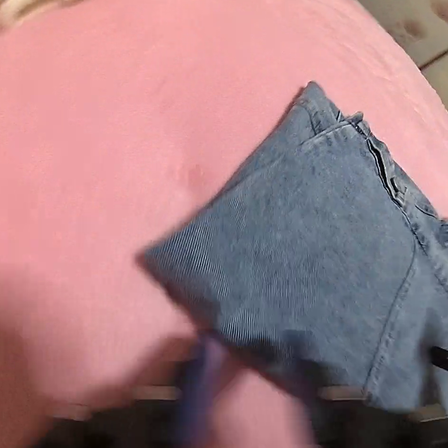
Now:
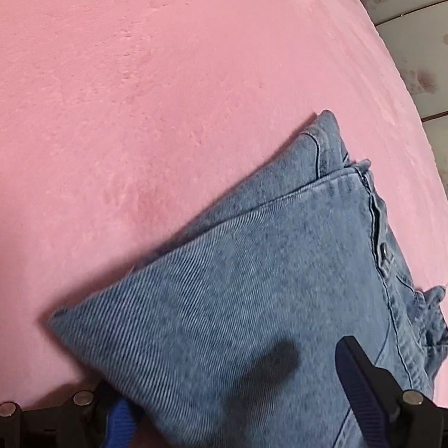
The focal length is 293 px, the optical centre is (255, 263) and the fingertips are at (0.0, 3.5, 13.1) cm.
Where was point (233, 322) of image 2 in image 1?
[270, 242]
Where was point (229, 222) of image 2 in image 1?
[255, 174]
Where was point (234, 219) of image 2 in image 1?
[259, 172]
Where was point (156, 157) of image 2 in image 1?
[192, 146]
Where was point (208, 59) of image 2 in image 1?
[204, 74]
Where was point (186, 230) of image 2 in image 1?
[225, 187]
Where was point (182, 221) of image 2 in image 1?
[221, 183]
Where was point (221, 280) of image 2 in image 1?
[257, 213]
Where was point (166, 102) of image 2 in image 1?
[187, 107]
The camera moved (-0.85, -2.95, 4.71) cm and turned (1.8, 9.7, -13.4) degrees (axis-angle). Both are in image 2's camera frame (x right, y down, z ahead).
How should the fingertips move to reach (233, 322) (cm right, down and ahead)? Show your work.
Match in image 1: (270, 242)
Lens distortion: small
Without the rotation = (270, 242) rotated by (-1.8, -9.7, 13.4) degrees = (224, 249)
Shift in y = 249 - 322 = -73 px
Pixels from centre = 249 - 263 = -14 px
Depth = (focal length * move down - pixels from centre * move ahead) / shift = (293 * (-2.95) - (-14) * 4.71) / (-73) = (-864.35 - (-65.94)) / (-73) = -798.41 / (-73) = 10.9 cm
Right of the camera = (x - centre x) * depth / focal length = (233 - 255) * 10.9 / 293 = -0.8 cm
Down from the camera = (y - centre y) * depth / focal length = (322 - 263) * 10.9 / 293 = 2.2 cm
Offset = (right, down, depth) - fingertips = (-0.8, 2.2, 10.9) - (0.0, 3.5, 13.1) = (-0.8, -1.3, -2.2) cm
Between the fingers? maybe
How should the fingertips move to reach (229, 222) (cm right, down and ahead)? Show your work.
Match in image 1: (255, 174)
Lens distortion: small
Without the rotation = (255, 174) rotated by (-1.8, -9.7, 13.4) degrees = (225, 180)
Shift in y = 180 - 222 = -42 px
Pixels from centre = 180 - 263 = -83 px
Depth = (focal length * move down - pixels from centre * move ahead) / shift = (293 * (-2.95) - (-83) * 4.71) / (-42) = (-864.35 - (-390.93)) / (-42) = -473.42 / (-42) = 11.3 cm
Right of the camera = (x - centre x) * depth / focal length = (229 - 255) * 11.3 / 293 = -1.0 cm
Down from the camera = (y - centre y) * depth / focal length = (222 - 263) * 11.3 / 293 = -1.6 cm
Offset = (right, down, depth) - fingertips = (-1.0, -1.6, 11.3) - (0.0, 3.5, 13.1) = (-1.0, -5.1, -1.8) cm
Between the fingers? no
